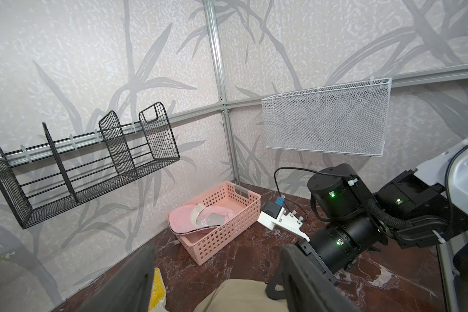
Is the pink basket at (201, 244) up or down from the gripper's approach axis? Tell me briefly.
Shift down.
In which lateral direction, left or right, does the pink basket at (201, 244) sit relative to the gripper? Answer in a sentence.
The pink basket at (201, 244) is positioned to the gripper's left.
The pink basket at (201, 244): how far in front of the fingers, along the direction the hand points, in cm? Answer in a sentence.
The remaining forward travel before the fingers are even with the pink basket at (201, 244) is 27.3 centimetres.
